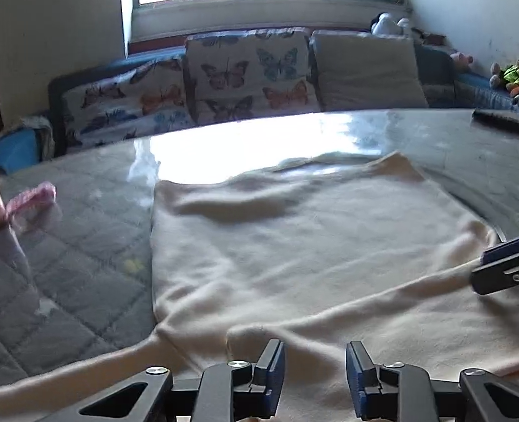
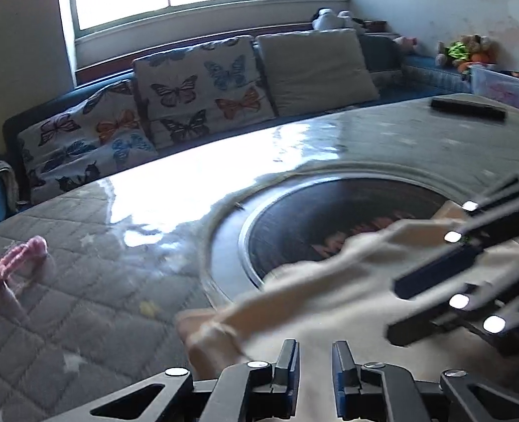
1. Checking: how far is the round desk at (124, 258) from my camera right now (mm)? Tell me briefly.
Depth: 340 millimeters.
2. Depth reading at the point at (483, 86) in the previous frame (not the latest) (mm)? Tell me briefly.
1677 millimeters from the camera.
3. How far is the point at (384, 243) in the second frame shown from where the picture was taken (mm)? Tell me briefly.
The camera is 268 millimeters from the point at (384, 243) in the second frame shown.
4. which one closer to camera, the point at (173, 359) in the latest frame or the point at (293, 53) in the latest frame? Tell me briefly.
The point at (173, 359) in the latest frame.
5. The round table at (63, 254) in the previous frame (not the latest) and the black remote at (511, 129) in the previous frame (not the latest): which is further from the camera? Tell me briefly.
The black remote lies farther out.
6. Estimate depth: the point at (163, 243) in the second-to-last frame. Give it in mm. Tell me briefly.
283 millimeters from the camera.
